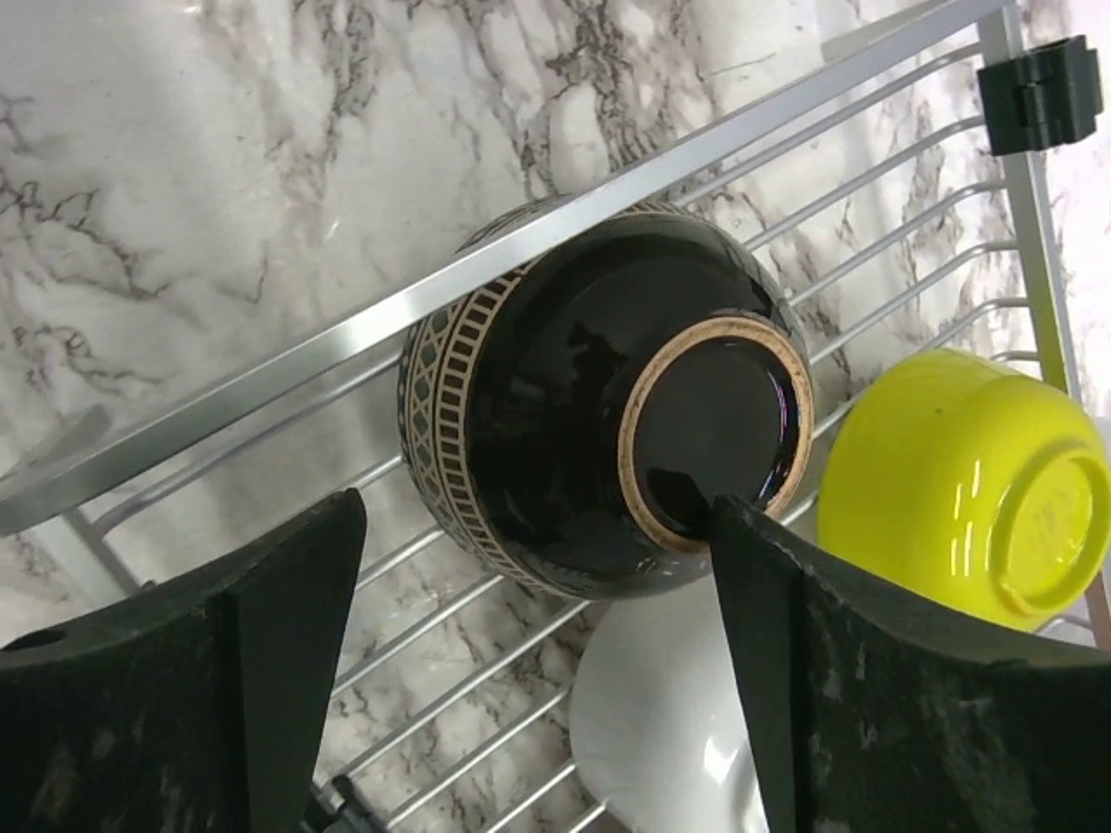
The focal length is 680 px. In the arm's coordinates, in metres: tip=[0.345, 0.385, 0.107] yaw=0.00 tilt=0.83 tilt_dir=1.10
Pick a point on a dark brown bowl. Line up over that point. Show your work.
Dark brown bowl: pixel (571, 417)
Going straight down, the gripper lands at: (534, 510)
Gap right in the picture ≈ 0.004 m
Gap up in the picture ≈ 0.021 m
Picture right, in the arm's axes = (cos(yaw), sin(yaw)) = (cos(0.00), sin(0.00)) = (1.000, 0.000)
Picture up, in the arm's axes = (-sin(yaw), cos(yaw)) = (0.000, 1.000)
Move = gap right × picture right + gap up × picture up = 0.004 × (1.000, 0.000) + 0.021 × (0.000, 1.000) = (0.004, 0.021) m
Target = tip + move = (0.345, 0.385) + (0.004, 0.021) = (0.349, 0.406) m
Length of the move = √(0.004² + 0.021²) = 0.021 m
Already lined up (within 0.02 m)? 0.021 ≥ 0.02, so no
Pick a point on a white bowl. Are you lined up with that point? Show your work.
White bowl: pixel (669, 731)
Going straight down, the gripper lands at: (534, 510)
Gap right in the picture ≈ 0.040 m
Gap up in the picture ≈ -0.069 m
Picture right, in the arm's axes = (cos(yaw), sin(yaw)) = (cos(0.00), sin(0.00)) = (1.000, 0.000)
Picture up, in the arm's axes = (-sin(yaw), cos(yaw)) = (0.000, 1.000)
Move = gap right × picture right + gap up × picture up = 0.040 × (1.000, 0.000) + (-0.069) × (0.000, 1.000) = (0.040, -0.069) m
Target = tip + move = (0.345, 0.385) + (0.040, -0.069) = (0.385, 0.316) m
Length of the move = √(0.040² + (-0.069)²) = 0.080 m
Lined up (within 0.02 m)? 0.080 ≥ 0.02, so no
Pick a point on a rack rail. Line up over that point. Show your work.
Rack rail: pixel (254, 382)
Going straight down, the gripper lands at: (534, 510)
Gap right in the picture ≈ -0.054 m
Gap up in the picture ≈ 0.031 m
Picture right, in the arm's axes = (cos(yaw), sin(yaw)) = (cos(0.00), sin(0.00)) = (1.000, 0.000)
Picture up, in the arm's axes = (-sin(yaw), cos(yaw)) = (0.000, 1.000)
Move = gap right × picture right + gap up × picture up = -0.054 × (1.000, 0.000) + 0.031 × (0.000, 1.000) = (-0.054, 0.031) m
Target = tip + move = (0.345, 0.385) + (-0.054, 0.031) = (0.291, 0.416) m
Length of the move = √((-0.054)² + 0.031²) = 0.062 m
Already lined up (within 0.02 m)? 0.062 ≥ 0.02, so no
